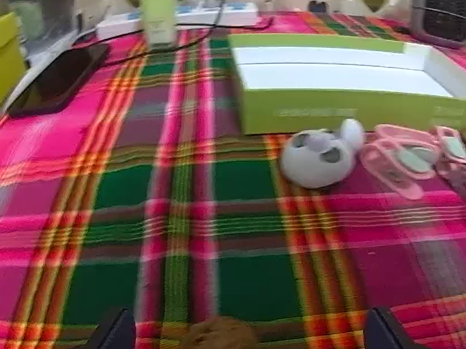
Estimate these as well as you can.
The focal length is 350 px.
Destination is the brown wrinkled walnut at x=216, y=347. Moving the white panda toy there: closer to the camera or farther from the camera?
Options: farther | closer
closer
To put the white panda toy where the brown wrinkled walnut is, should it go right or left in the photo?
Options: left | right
left
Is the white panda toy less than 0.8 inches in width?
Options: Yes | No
No
